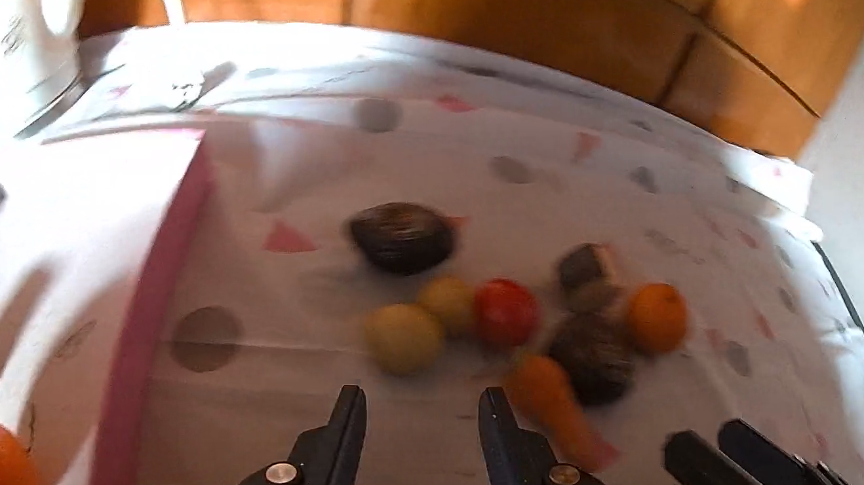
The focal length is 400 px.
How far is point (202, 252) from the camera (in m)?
0.167
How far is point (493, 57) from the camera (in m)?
0.357
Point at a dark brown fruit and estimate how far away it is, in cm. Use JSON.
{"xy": [399, 237], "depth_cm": 16.8}
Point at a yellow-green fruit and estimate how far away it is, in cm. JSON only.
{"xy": [403, 335], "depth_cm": 14.5}
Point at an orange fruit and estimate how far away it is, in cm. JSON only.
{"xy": [658, 314], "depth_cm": 17.5}
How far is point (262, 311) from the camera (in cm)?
15.6
